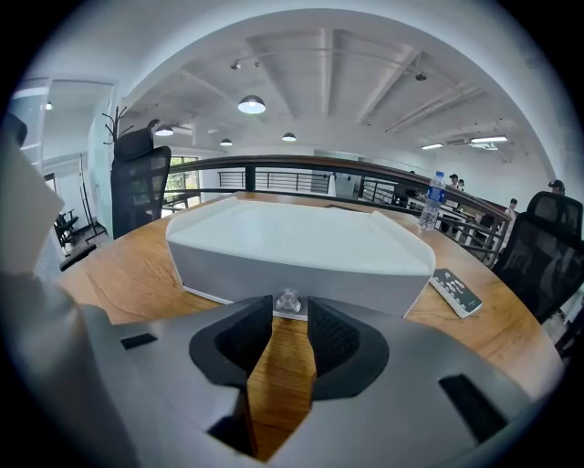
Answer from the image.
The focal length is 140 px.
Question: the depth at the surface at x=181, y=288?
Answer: The surface at x=181, y=288 sits 13.5 centimeters from the camera.

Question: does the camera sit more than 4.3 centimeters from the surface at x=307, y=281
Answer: Yes

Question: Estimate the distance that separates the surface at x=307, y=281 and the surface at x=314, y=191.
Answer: The surface at x=307, y=281 and the surface at x=314, y=191 sit about 598.6 centimeters from each other.

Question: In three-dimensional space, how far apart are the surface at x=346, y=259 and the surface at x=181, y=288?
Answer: The 3D distance between the surface at x=346, y=259 and the surface at x=181, y=288 comes to 18.7 centimeters.

